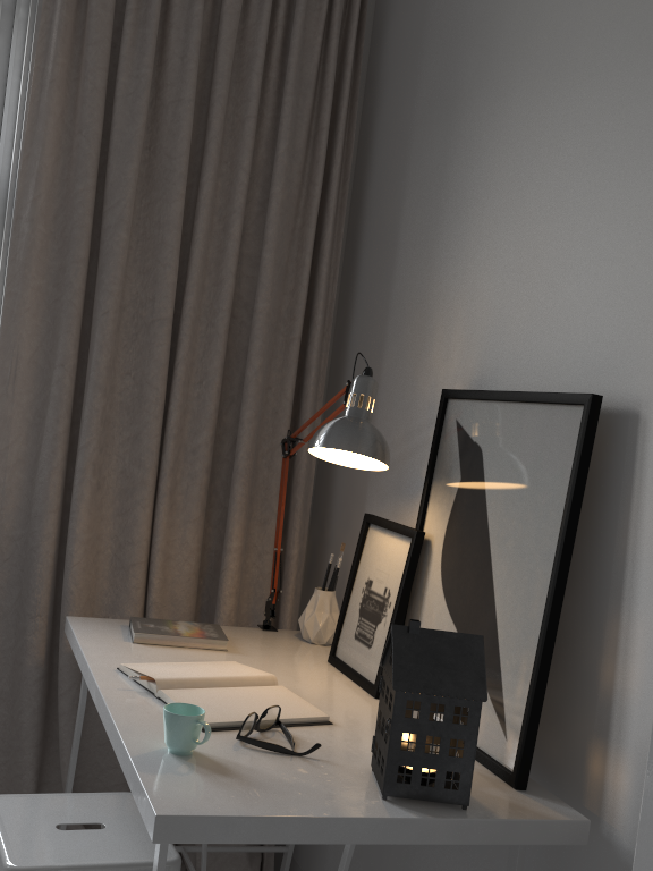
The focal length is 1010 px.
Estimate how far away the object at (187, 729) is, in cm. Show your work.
Endpoints: (186, 703), (186, 756)
Real size: about 8.0 cm
Apparent size = 756 - 703 = 53 px
Depth = focal length * real size / apparent size = 1010 * 8.0 / 53 = 152.5 cm
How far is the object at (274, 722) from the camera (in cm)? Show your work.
Endpoints: (242, 721), (320, 747)
Real size: about 13.1 cm
Apparent size = sqrt((320 - 242)^2 + (747 - 721)^2) = 82 px
Depth = focal length * real size / apparent size = 1010 * 13.1 / 82 = 161.4 cm
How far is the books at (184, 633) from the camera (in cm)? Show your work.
Endpoints: (129, 629), (227, 637)
Real size: about 22.0 cm
Apparent size = sqrt((227 - 129)^2 + (637 - 629)^2) = 98 px
Depth = focal length * real size / apparent size = 1010 * 22.0 / 98 = 226.7 cm
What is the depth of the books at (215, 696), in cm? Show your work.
Endpoints: (118, 668), (329, 722)
Real size: about 39.8 cm
Apparent size = sqrt((329 - 118)^2 + (722 - 668)^2) = 218 px
Depth = focal length * real size / apparent size = 1010 * 39.8 / 218 = 184.4 cm
